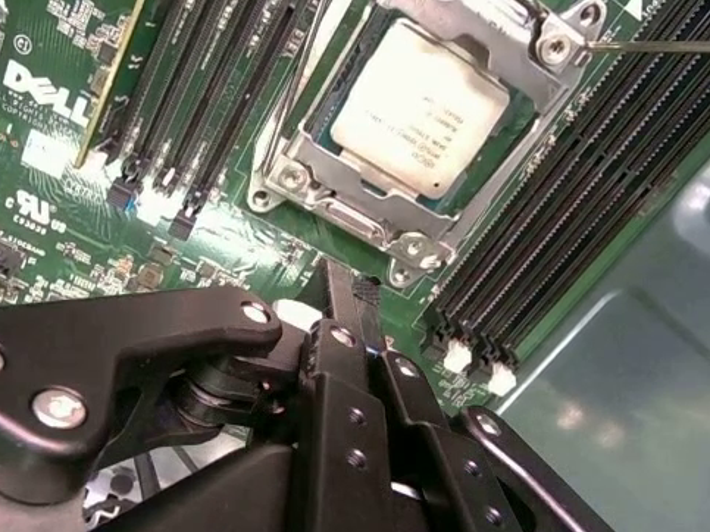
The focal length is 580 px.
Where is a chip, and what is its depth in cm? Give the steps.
Location: (421, 110)
Edge pixels: (359, 77), (478, 150)
Size in the image = √((478 - 359)² + (150 - 77)²) = 140 px
Actual size ≈ 4.2 cm
Distance = focal length · actual size / size in the image = 580 · 4.2 / 140 = 17.4 cm
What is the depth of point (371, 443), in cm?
9.0
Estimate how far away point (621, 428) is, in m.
0.174
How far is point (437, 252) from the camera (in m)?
0.199
